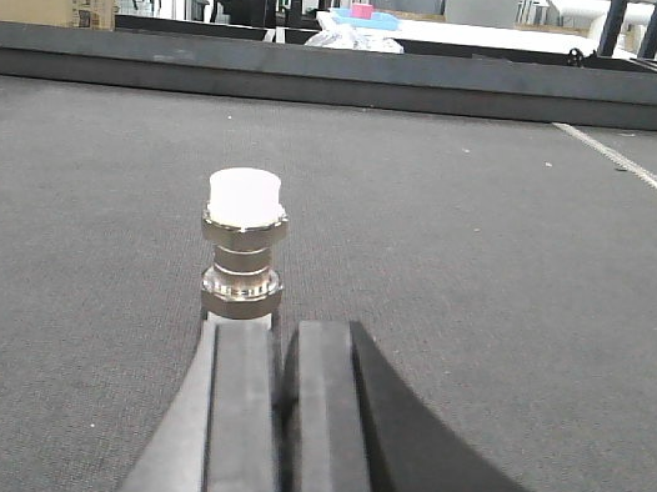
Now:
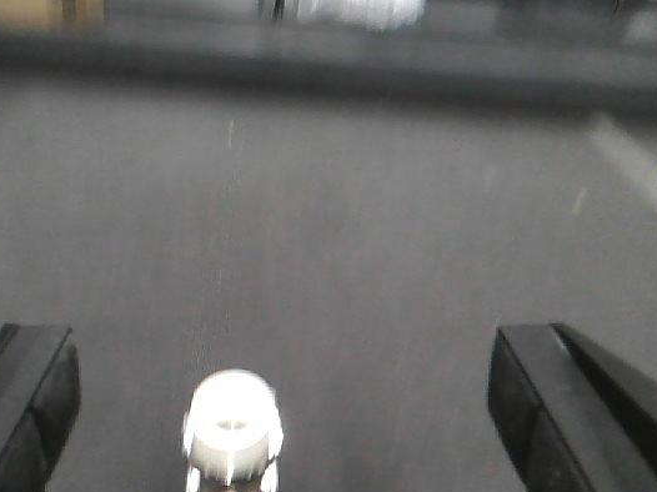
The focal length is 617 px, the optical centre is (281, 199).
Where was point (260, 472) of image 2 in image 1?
[271, 241]
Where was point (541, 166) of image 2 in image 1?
[512, 147]
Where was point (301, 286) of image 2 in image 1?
[298, 204]
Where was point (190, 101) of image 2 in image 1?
[192, 100]
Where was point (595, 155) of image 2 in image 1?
[560, 142]
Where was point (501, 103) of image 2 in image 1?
[474, 108]
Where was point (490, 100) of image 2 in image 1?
[463, 106]
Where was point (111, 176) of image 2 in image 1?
[123, 137]
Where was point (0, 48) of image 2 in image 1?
[22, 51]
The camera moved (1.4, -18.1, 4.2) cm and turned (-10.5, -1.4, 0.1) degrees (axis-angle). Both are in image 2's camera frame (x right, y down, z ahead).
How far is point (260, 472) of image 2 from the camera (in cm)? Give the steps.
Same point in image 1: (271, 241)
Lens distortion: small
With the camera's turn undone = (271, 241) rotated by (10.5, 1.4, -0.1) degrees = (286, 128)
Parallax in y = 128 - 472 = -344 px
Pixels from centre = 128 - 199 = -71 px
Depth = (focal length * move down - pixels from centre * move ahead) / parallax = (617 * (-18.1) - (-71) * 4.2) / (-344) = (-11167.7 - (-298.2)) / (-344) = -10869.5 / (-344) = 31.6 cm
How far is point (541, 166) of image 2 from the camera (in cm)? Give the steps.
Same point in image 1: (512, 147)
Lens distortion: small
With the camera's turn undone = (512, 147) rotated by (10.5, 1.4, -0.1) degrees = (537, 28)
Parallax in y = 28 - 166 = -138 px
Pixels from centre = 28 - 199 = -171 px
Depth = (focal length * move down - pixels from centre * move ahead) / parallax = (617 * (-18.1) - (-171) * 4.2) / (-138) = (-11167.7 - (-718.2)) / (-138) = -10449.5 / (-138) = 75.7 cm
